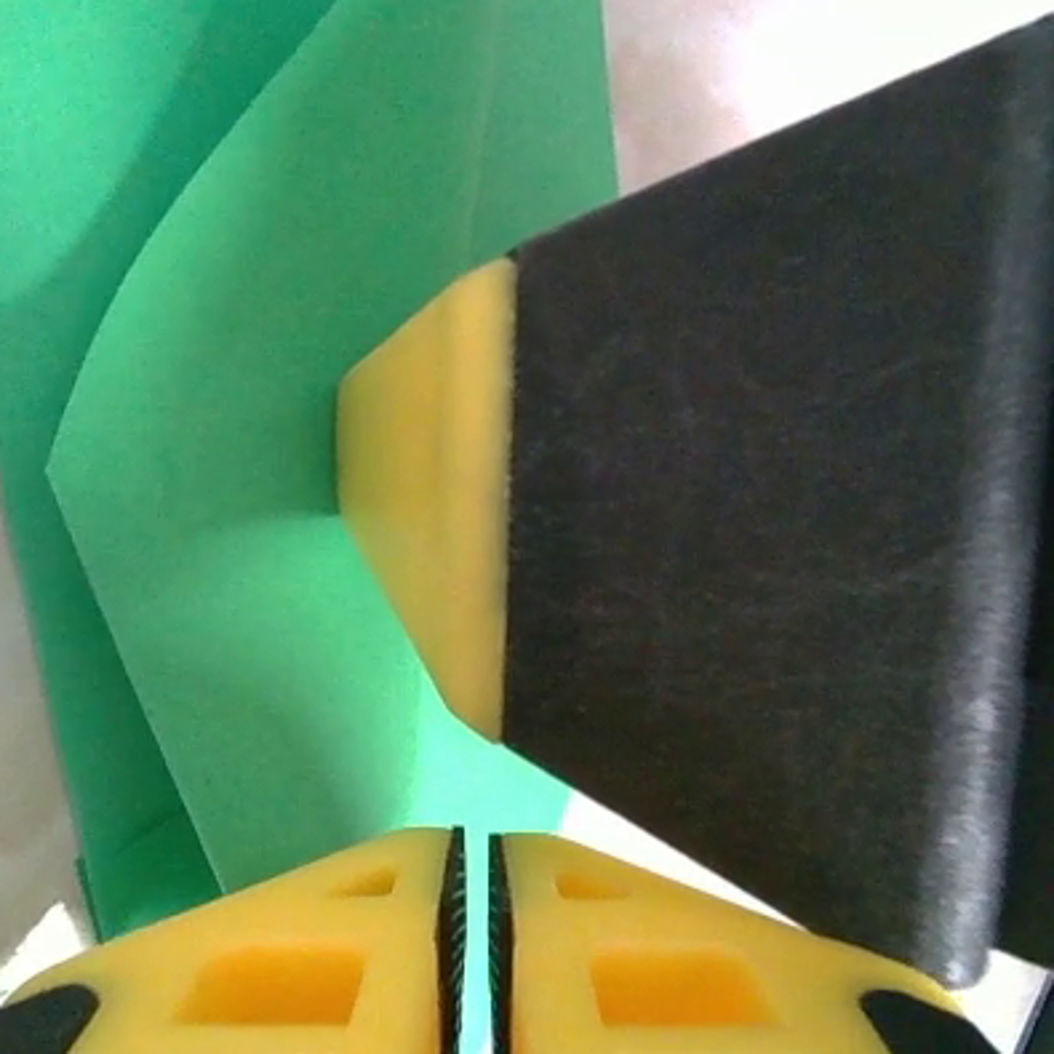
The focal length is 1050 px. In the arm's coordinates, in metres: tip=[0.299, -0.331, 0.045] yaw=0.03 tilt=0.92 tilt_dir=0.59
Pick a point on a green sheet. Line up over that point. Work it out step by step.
Green sheet: at (241, 94)
Going straight down, the gripper lands at: (283, 812)
Error right in the picture ≈ -0.006 m
Error up in the picture ≈ 0.075 m
Picture right, in the arm's axes = (cos(yaw), sin(yaw)) = (cos(0.03), sin(0.03)) = (1.000, 0.030)
Picture up, in the arm's axes = (-sin(yaw), cos(yaw)) = (-0.030, 1.000)
Move = error right * picture right + error up * picture up = -0.006 * (1.000, 0.030) + 0.075 * (-0.030, 1.000) = (-0.008, 0.075) m
New position = tip + move = (0.299, -0.331) + (-0.008, 0.075) = (0.291, -0.256) m
Distance to move = sqrt((-0.008)^2 + 0.075^2) = 0.075 m
Lined up to begin with (within 0.02 m)? 0.075 >= 0.02, so no
